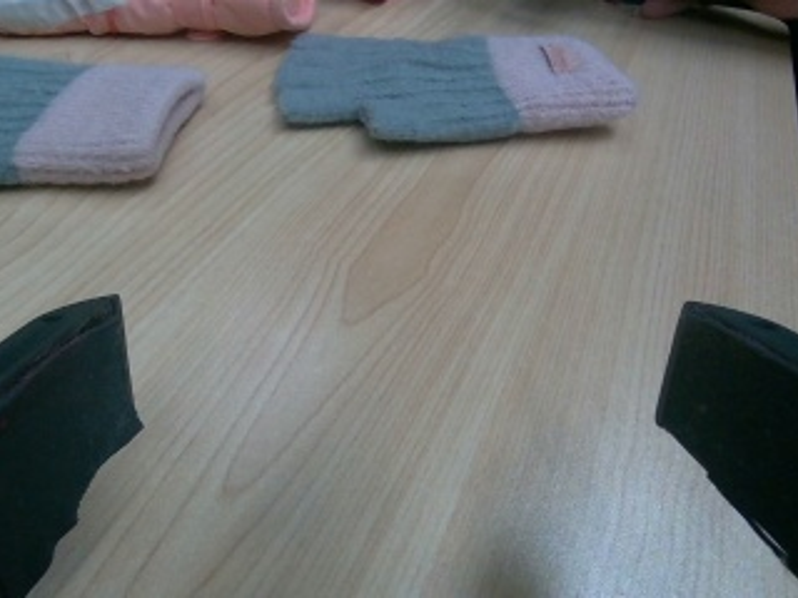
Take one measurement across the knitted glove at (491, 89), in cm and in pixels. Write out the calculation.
Real size ≈ 15.8 cm
Edges: (278, 87), (634, 91)
Size in pixels = √((634 - 278)² + (91 - 87)²) = 356 px
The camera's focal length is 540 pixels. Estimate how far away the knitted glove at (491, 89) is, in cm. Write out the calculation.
Depth = focal length · real size / size in pixels = 540 · 15.8 / 356 = 24.0 cm
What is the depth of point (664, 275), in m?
0.18
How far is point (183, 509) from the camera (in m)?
0.12
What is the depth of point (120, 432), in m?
0.08
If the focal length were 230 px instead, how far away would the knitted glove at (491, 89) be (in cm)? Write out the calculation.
Depth = focal length · real size / size in pixels = 230 · 15.8 / 356 = 10.2 cm
